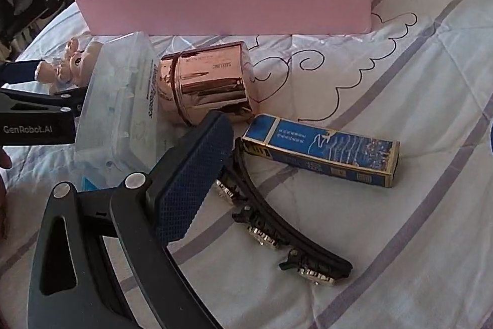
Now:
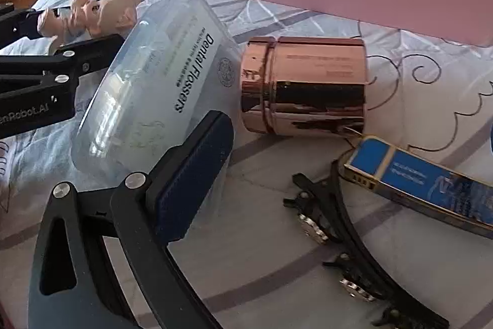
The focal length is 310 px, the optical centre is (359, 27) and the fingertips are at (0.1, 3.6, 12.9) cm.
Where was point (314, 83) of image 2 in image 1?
[207, 80]
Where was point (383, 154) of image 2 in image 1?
[271, 125]
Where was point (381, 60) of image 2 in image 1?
[274, 60]
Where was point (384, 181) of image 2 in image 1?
[272, 144]
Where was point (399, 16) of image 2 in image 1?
[287, 23]
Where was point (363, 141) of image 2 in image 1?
[255, 118]
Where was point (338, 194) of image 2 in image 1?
[241, 162]
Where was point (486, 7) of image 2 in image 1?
out of view
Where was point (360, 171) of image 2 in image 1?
[252, 140]
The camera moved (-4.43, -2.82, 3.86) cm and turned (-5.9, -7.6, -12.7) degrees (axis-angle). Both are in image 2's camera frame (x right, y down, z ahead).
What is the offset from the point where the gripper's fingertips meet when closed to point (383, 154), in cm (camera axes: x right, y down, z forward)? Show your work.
Same point in image 1: (271, 125)
Lens distortion: too large to triangulate
Depth ≈ 12.4 cm
Right of the camera ≈ 1.0 cm
Down from the camera ≈ 5.4 cm
Offset = (right, down, depth) - fingertips = (1.0, 5.4, 12.4) - (0.1, 3.6, 12.9) = (0.9, 1.8, -0.5) cm
Would the fingertips close on that exact spot? maybe
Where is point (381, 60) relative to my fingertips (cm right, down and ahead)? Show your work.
Same point in image 1: (274, 60)
Lens distortion: small
Without the rotation = (274, 60) rotated by (5.9, 7.6, 12.7) degrees = (315, 13)
Disparity in x = 315 - 381 = -66 px
Pixels from centre = 315 - 359 = -44 px
Depth = (focal length × move right - pixels from centre × move ahead) / disparity = (310 × (-4.43) - (-44) × 3.86) / (-66) = (-1373.3 - (-169.84)) / (-66) = -1203.46 / (-66) = 18.2 cm
Right of the camera = (x - centre x) × depth / focal length = (381 - 359) × 18.2 / 310 = 1.3 cm
Down from the camera = (y - centre y) × depth / focal length = (60 - 27) × 18.2 / 310 = 1.9 cm
Offset = (right, down, depth) - fingertips = (1.3, 1.9, 18.2) - (0.1, 3.6, 12.9) = (1.2, -1.7, 5.3) cm
Would the fingertips close on that exact spot? no
